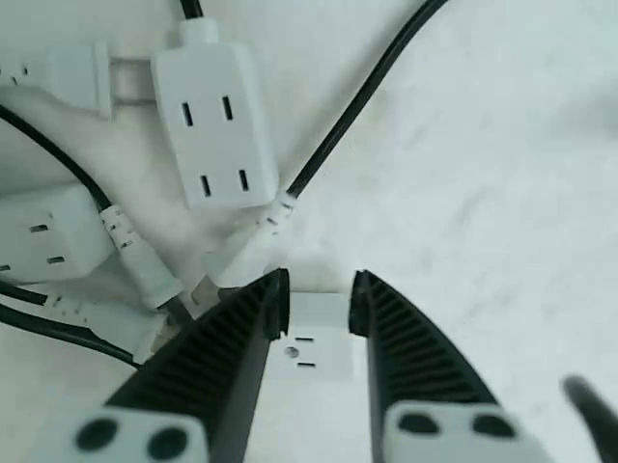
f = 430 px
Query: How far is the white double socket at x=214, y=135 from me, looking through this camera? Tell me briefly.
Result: 4.8 inches.
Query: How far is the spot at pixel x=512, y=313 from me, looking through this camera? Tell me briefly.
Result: 6.8 inches.
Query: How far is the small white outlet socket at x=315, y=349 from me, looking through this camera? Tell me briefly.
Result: 6.1 inches.
